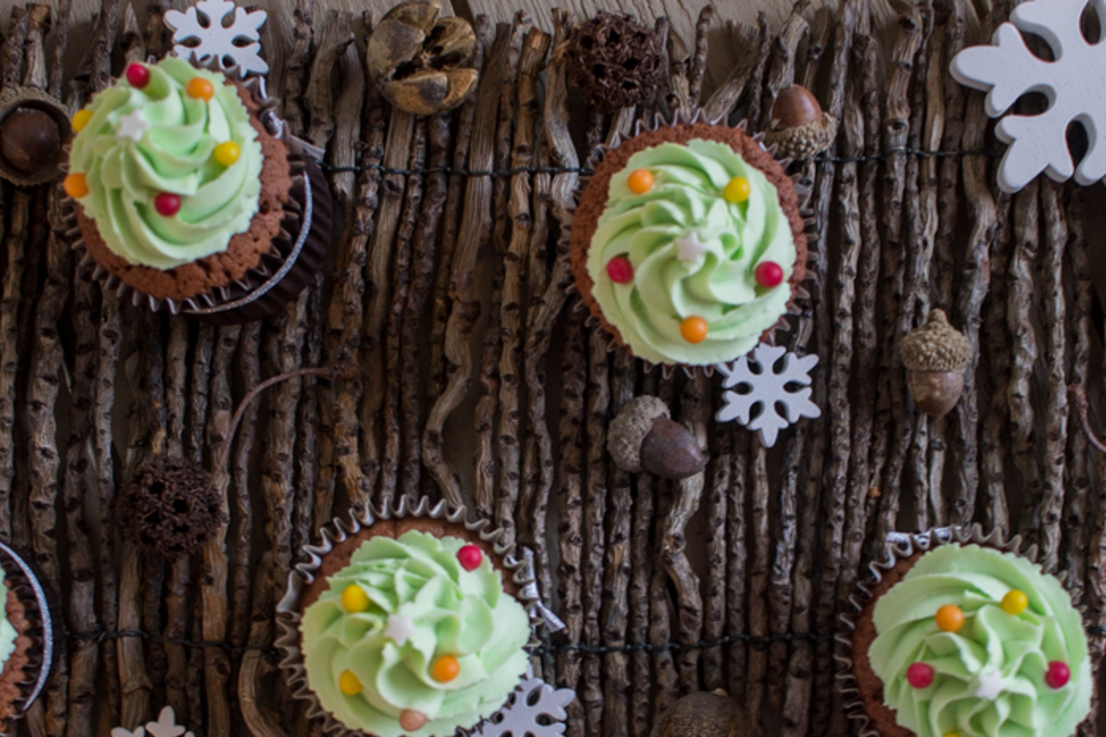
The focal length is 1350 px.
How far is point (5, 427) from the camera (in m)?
0.396
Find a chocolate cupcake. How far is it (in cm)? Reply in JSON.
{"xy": [194, 194], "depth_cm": 34.5}
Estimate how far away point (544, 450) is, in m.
0.396
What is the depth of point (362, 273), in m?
0.400
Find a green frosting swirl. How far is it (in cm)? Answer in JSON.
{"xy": [430, 634], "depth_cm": 33.9}
